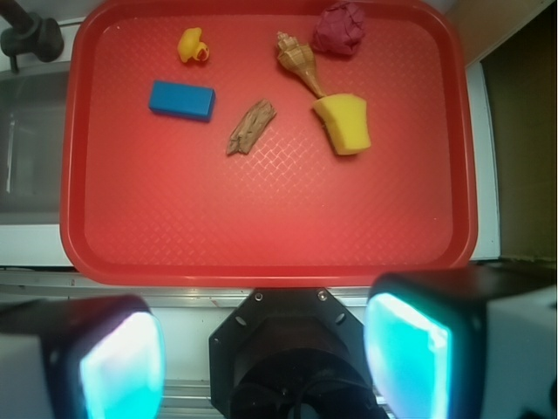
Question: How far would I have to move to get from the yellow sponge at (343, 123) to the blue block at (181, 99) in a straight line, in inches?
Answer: 6.1

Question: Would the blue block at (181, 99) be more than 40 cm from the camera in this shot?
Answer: No

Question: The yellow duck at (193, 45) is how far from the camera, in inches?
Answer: 10.7

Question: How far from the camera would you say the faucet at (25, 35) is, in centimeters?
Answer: 26.7

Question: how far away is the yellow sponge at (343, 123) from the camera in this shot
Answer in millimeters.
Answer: 259

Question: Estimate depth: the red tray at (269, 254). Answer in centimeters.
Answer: 28.0

